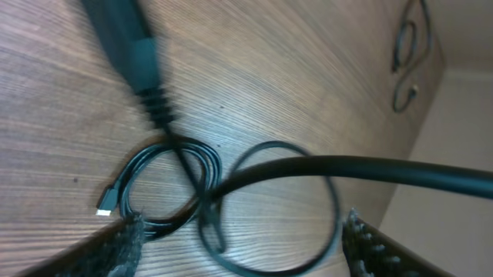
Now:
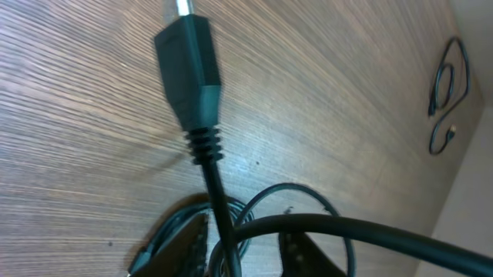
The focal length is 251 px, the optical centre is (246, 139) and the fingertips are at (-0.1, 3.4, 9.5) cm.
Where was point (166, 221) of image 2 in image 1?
[131, 160]
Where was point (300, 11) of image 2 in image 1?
out of view
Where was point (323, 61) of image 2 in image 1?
[284, 7]
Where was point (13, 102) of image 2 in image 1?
out of view
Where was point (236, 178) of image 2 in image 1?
[201, 122]
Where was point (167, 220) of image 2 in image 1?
[132, 159]
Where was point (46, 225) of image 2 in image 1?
[4, 157]
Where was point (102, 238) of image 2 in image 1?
[67, 174]
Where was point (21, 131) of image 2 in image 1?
out of view
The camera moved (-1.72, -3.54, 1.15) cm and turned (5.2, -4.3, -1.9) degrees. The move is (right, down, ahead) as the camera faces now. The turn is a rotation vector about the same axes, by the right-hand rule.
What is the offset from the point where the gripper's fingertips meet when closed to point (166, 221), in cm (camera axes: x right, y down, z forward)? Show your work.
Match in image 1: (131, 160)
Lens distortion: small
Corrected for the turn = (131, 160) rotated by (-5.2, 4.3, 1.9) degrees = (151, 179)
Shift in y = 179 − 221 = -42 px
Pixels from centre = 179 − 139 = 40 px
Depth = (focal length × move down − pixels from centre × move ahead) / shift = (251 × (-3.54) − 40 × 1.15) / (-42) = (-888.54 − 46) / (-42) = -934.54 / (-42) = 22.3 cm
Right of the camera = (x − centre x) × depth / focal length = (166 − 246) × 22.3 / 251 = -7.1 cm
Down from the camera = (y − centre y) × depth / focal length = (221 − 139) × 22.3 / 251 = 7.3 cm
From the fingertips = (right, down, depth) − fingertips = (-7.1, 7.3, 22.3) − (-0.1, 3.4, 9.5) = (-7.0, 3.9, 12.8) cm
Between the fingers? no
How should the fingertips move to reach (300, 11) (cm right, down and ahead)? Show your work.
Match in image 1: out of view, so can't triangulate
Estimated depth ≈ 24.8 cm
Right of the camera = (x − centre x) × depth / focal length = (300 − 246) × 24.8 / 251 = 5.3 cm
Down from the camera = (y − centre y) × depth / focal length = (11 − 139) × 24.8 / 251 = -12.6 cm
From the fingertips = (right, down, depth) − fingertips = (5.3, -12.6, 24.8) − (-0.1, 3.4, 9.5) = (5.4, -16.0, 15.3) cm
Between the fingers? no
